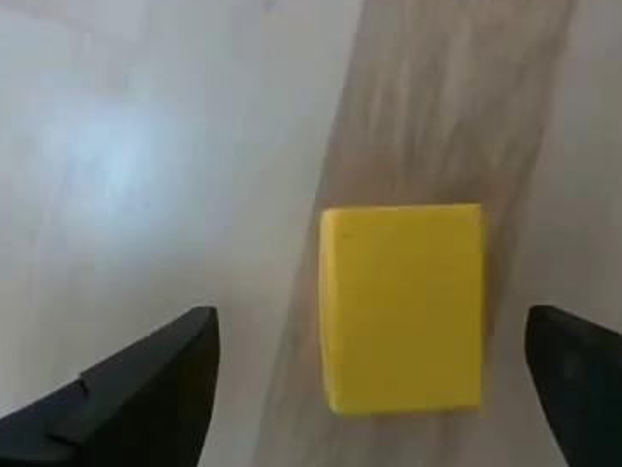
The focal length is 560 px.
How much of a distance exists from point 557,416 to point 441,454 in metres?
0.040

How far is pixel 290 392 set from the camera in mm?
124

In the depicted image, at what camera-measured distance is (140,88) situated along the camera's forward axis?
0.117 metres

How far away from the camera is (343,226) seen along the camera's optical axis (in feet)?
0.333

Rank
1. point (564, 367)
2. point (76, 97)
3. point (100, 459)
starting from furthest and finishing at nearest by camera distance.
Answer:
point (76, 97) → point (564, 367) → point (100, 459)

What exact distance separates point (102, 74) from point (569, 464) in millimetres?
115

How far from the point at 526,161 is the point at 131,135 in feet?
0.284

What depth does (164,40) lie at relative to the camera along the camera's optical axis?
0.117 meters

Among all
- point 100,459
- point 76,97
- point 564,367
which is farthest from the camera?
point 76,97

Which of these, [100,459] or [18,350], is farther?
[18,350]

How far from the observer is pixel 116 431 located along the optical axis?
0.216 feet

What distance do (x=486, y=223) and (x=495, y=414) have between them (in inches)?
1.76

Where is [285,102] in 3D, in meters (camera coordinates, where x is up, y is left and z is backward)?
(0.028, 0.006, -0.120)

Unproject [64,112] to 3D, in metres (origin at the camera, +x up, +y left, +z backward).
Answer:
(0.025, 0.051, -0.116)

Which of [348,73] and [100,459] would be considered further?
[348,73]

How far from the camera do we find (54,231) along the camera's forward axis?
0.385ft

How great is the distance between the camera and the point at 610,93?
126mm

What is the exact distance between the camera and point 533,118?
0.409ft

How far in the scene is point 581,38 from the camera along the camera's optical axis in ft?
0.408

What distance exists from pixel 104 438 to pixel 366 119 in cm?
8.3

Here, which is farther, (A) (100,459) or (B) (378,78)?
(B) (378,78)

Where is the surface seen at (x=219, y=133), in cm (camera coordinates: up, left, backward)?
(2.1, 1.9, -11.9)

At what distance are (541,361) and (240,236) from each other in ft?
0.213
